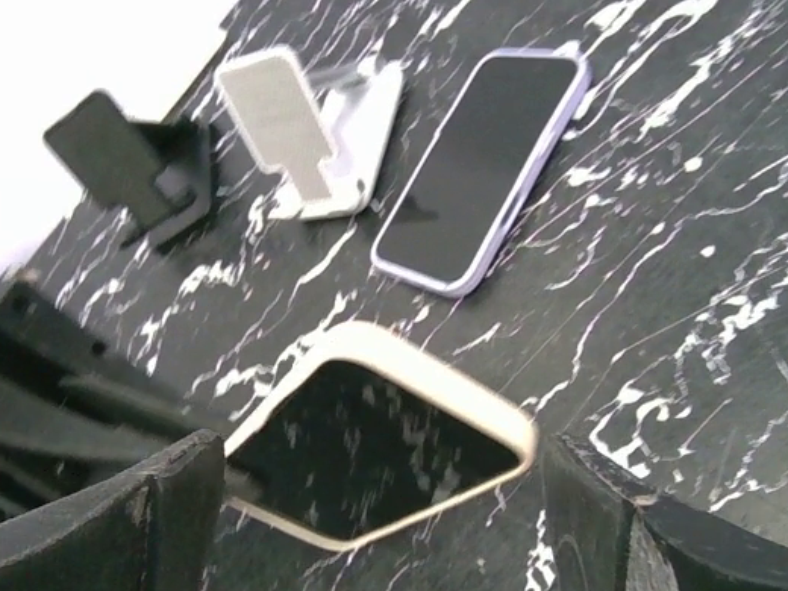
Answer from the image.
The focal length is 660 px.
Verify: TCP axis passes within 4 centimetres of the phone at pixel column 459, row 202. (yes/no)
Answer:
No
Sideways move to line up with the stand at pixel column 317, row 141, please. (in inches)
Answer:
1.8 inches to the left
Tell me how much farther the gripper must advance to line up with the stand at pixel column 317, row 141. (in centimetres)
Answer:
27.1 centimetres
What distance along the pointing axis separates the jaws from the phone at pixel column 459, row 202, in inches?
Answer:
8.6 inches
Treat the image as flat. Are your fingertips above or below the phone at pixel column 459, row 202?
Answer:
Below
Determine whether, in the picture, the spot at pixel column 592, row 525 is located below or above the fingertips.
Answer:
Below
